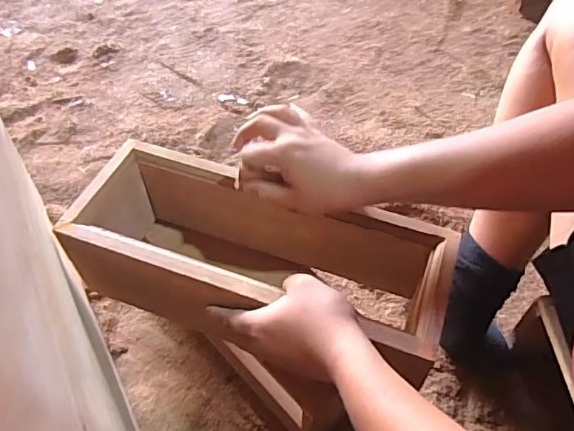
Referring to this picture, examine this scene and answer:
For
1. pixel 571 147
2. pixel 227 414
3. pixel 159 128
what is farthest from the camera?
pixel 159 128

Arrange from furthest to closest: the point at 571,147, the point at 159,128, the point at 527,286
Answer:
the point at 159,128, the point at 527,286, the point at 571,147

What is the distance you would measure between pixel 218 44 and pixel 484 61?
62.8 cm

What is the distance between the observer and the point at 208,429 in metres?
0.618

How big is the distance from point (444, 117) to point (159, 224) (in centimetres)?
65.5

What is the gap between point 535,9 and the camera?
1.105m

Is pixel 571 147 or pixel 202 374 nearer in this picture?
pixel 571 147

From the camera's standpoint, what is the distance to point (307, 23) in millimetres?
1234

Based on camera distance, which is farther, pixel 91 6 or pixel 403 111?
pixel 91 6

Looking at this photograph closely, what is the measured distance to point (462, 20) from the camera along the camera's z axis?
1190 mm

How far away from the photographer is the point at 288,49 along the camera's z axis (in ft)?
3.775

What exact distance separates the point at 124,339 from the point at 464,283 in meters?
0.483

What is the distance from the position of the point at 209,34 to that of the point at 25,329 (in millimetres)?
1079

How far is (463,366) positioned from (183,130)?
0.668 metres

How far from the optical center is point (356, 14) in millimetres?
1252

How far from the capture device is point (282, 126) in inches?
19.22

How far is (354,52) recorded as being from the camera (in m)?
1.155

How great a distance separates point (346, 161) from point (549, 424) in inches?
17.87

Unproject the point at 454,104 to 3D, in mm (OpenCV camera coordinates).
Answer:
(359, -237, 1027)

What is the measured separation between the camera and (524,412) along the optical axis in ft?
2.073

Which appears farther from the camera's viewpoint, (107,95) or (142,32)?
(142,32)

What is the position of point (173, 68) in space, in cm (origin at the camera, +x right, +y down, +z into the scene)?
(-26.2, -33.9, 110.5)

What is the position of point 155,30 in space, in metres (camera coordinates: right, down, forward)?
(-0.329, -0.463, 1.201)
